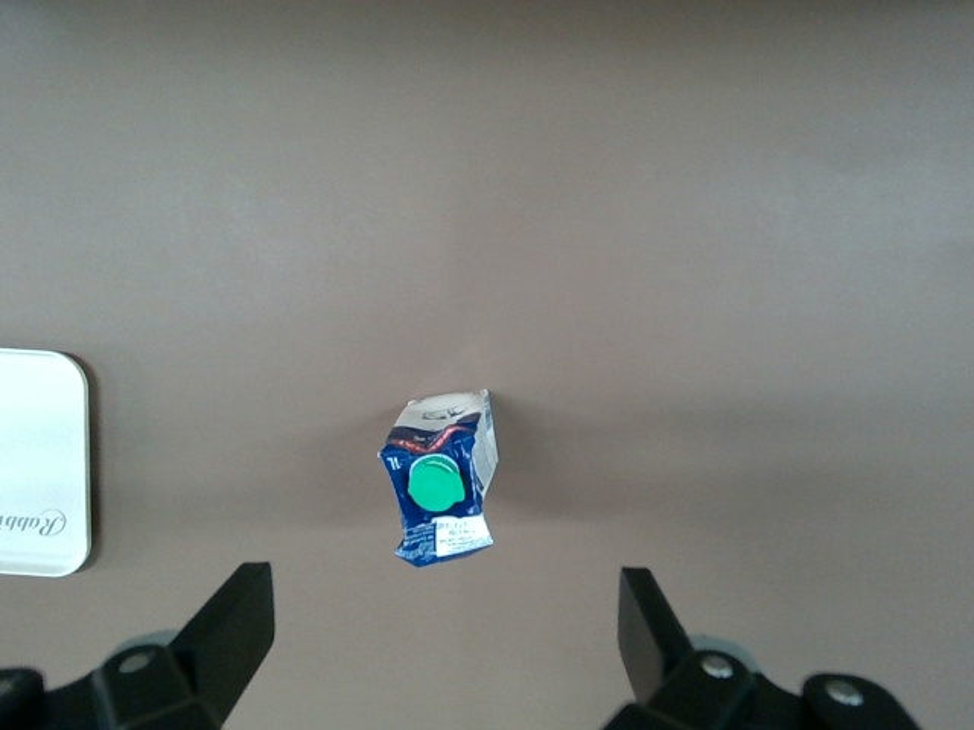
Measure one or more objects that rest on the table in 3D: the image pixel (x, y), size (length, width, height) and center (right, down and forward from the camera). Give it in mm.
blue milk carton: [440, 455], [77, 67, 200], [-27, 70, 451] mm

